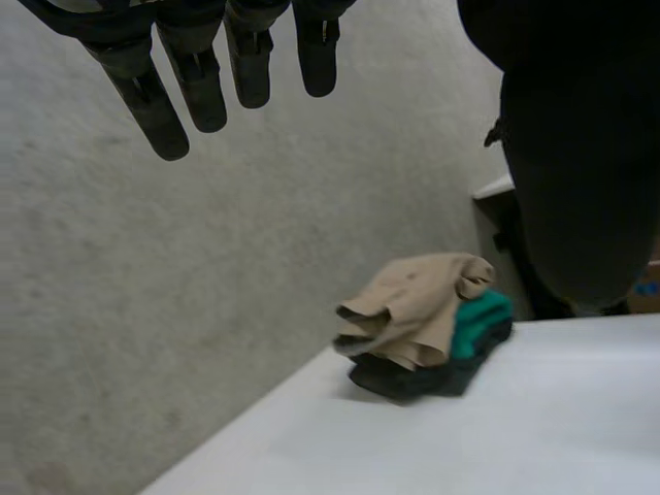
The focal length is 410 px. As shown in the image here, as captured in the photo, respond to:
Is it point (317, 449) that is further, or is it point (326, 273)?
point (326, 273)

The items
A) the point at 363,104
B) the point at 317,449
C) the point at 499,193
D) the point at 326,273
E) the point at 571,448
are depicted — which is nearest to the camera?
the point at 571,448

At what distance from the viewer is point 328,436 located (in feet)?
1.924

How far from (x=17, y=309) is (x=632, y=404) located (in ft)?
2.595

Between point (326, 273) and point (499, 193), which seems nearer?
point (326, 273)

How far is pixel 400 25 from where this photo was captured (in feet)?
5.140

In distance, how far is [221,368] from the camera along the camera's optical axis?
78.1cm

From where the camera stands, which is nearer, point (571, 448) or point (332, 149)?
point (571, 448)

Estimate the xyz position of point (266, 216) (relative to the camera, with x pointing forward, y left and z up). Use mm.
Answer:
(931, 148, 80)

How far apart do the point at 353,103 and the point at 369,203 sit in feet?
1.049

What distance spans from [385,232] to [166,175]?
672 millimetres

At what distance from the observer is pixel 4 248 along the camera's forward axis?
0.582m

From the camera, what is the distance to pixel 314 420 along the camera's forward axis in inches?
25.63

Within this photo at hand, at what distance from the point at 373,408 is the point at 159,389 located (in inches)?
14.60

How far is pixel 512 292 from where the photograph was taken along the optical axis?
1.837 meters

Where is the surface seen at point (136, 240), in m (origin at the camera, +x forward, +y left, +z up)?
(0.715, 0.345, 0.018)

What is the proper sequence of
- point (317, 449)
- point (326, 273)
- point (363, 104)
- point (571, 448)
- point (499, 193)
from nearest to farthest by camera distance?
point (571, 448)
point (317, 449)
point (326, 273)
point (363, 104)
point (499, 193)

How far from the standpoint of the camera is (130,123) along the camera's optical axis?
29.39 inches

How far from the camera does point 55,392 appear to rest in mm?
592

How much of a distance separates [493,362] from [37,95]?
2.737ft

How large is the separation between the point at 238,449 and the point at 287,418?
0.301 feet

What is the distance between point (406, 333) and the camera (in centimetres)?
56.3

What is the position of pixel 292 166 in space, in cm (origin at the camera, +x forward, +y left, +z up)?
(101.6, 9.7, 21.2)
